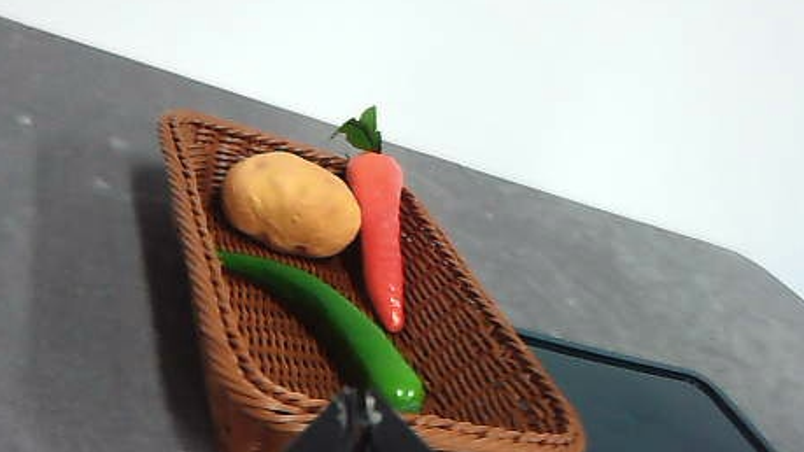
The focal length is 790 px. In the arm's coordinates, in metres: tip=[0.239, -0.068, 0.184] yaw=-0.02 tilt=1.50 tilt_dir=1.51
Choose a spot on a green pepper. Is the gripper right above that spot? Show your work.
Green pepper: at (370, 360)
Where the gripper would land: below the image
Error right in the image ~ 0.064 m
Error up in the image ~ 0.237 m
Image right, in the arm's axes = (cos(yaw), sin(yaw)) = (cos(-0.02), sin(-0.02)) = (1.000, -0.020)
Image up, in the arm's axes = (-sin(yaw), cos(yaw)) = (0.020, 1.000)
Move = error right * image right + error up * image up = 0.064 * (1.000, -0.020) + 0.237 * (0.020, 1.000) = (0.069, 0.236) m
Target = tip + move = (0.239, -0.068) + (0.069, 0.236) = (0.308, 0.168) m
Length of the move = sqrt(0.069**2 + 0.236**2) = 0.246 m
Lined up (within 0.02 m)? 0.246 >= 0.02, so no
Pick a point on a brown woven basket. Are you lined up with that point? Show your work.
Brown woven basket: at (265, 400)
Where the gripper would land: below the image
Error right in the image ~ 0.009 m
Error up in the image ~ 0.142 m
Image right, in the arm's axes = (cos(yaw), sin(yaw)) = (cos(-0.02), sin(-0.02)) = (1.000, -0.020)
Image up, in the arm's axes = (-sin(yaw), cos(yaw)) = (0.020, 1.000)
Move = error right * image right + error up * image up = 0.009 * (1.000, -0.020) + 0.142 * (0.020, 1.000) = (0.012, 0.142) m
Target = tip + move = (0.239, -0.068) + (0.012, 0.142) = (0.251, 0.074) m
Length of the move = sqrt(0.012**2 + 0.142**2) = 0.143 m
Lined up (within 0.02 m)? 0.143 >= 0.02, so no
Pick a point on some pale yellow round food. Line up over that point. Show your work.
Pale yellow round food: at (284, 202)
Where the gripper would land: below the image
Error right in the image ~ 0.000 m
Error up in the image ~ 0.349 m
Image right, in the arm's axes = (cos(yaw), sin(yaw)) = (cos(-0.02), sin(-0.02)) = (1.000, -0.020)
Image up, in the arm's axes = (-sin(yaw), cos(yaw)) = (0.020, 1.000)
Move = error right * image right + error up * image up = 0.000 * (1.000, -0.020) + 0.349 * (0.020, 1.000) = (0.007, 0.349) m
Target = tip + move = (0.239, -0.068) + (0.007, 0.349) = (0.246, 0.281) m
Length of the move = sqrt(0.007**2 + 0.349**2) = 0.349 m
Already lined up (within 0.02 m)? 0.349 >= 0.02, so no
